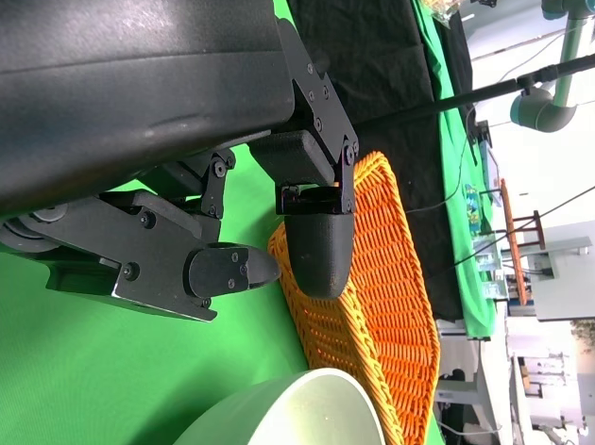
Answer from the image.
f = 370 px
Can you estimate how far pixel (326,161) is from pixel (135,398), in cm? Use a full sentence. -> The vector from pixel (135,398) to pixel (326,161) has a length of 18.4 centimeters.
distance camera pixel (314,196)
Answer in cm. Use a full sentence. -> The camera sees pixel (314,196) at a depth of 14.0 centimeters.
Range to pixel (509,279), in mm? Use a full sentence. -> Looking through the camera, pixel (509,279) is about 1057 millimeters away.
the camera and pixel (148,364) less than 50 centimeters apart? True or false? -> true
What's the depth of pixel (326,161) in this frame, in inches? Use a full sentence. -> Pixel (326,161) appears at a camera distance of 4.9 inches.
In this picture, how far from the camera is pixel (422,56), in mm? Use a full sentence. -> Pixel (422,56) is at a depth of 750 millimeters.
